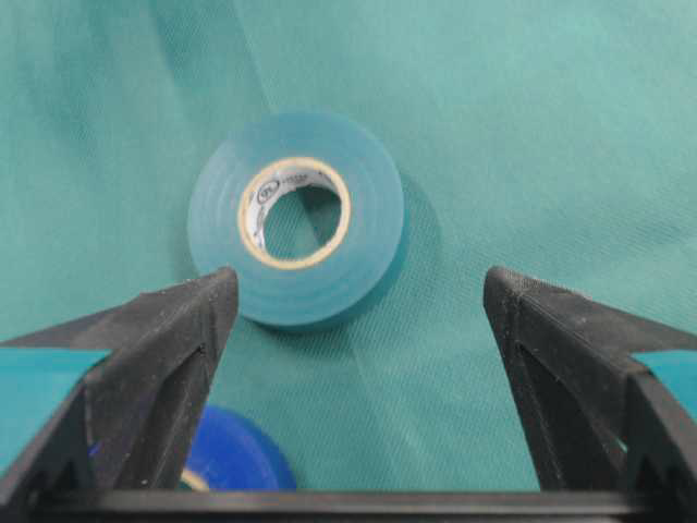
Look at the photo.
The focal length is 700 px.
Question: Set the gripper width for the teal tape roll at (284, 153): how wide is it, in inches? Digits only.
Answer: 2.7

